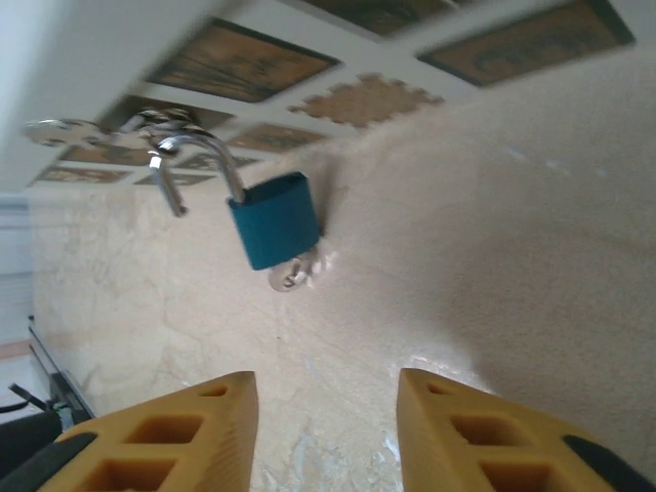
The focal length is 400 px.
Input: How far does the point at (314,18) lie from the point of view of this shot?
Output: roughly 6.1 centimeters
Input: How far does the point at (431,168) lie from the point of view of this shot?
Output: roughly 10.3 centimeters
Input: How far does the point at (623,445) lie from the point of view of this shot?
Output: roughly 7.7 centimeters
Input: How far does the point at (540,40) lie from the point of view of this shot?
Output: roughly 7.1 centimeters
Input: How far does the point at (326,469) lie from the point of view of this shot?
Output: roughly 14.0 centimeters
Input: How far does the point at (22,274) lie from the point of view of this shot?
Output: roughly 61.9 centimeters
